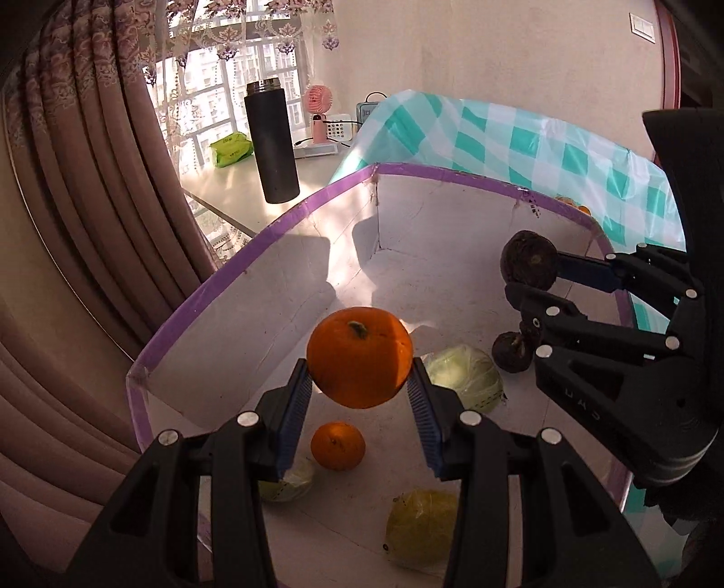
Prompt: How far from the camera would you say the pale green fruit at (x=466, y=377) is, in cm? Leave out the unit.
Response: 18.9

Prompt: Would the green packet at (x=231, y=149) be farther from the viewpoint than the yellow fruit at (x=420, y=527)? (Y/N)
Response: Y

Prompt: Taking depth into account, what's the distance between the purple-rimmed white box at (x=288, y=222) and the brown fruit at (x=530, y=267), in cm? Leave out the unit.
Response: 18.5

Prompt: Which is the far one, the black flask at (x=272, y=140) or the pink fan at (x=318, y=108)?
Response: pink fan

